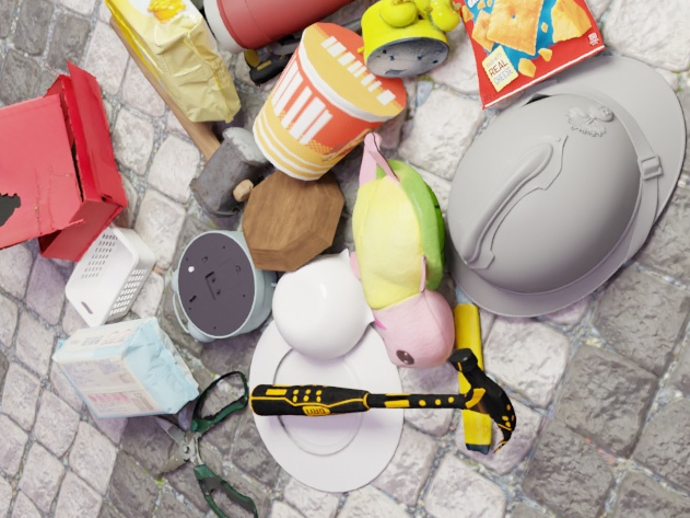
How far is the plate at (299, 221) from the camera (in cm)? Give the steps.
Opposite edges: (241, 221), (339, 221)
True size across the view: about 10.6 cm
Size in the image = 339 - 241 = 98 px
Focal length: about 1000 px
Distance = focal length * true size / size in the image = 1000 * 10.6 / 98 = 108.2 cm
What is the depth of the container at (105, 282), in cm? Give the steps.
Opposite edges: (142, 239), (79, 315)
True size across the view: about 12.5 cm
Size in the image = sqrt((142 - 79)^2 + (315 - 239)^2) = 99 px
Distance = focal length * true size / size in the image = 1000 * 12.5 / 99 = 126.3 cm
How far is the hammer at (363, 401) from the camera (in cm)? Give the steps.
Opposite edges: (252, 389), (517, 421)
True size across the view: about 26.9 cm
Size in the image = sqrt((517 - 252)^2 + (421 - 389)^2) = 267 px
Distance = focal length * true size / size in the image = 1000 * 26.9 / 267 = 100.7 cm
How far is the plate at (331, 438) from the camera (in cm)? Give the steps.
Opposite edges: (366, 330), (366, 485)
True size across the view: about 16.9 cm
Size in the image = 485 - 330 = 155 px
Distance = focal length * true size / size in the image = 1000 * 16.9 / 155 = 109.0 cm
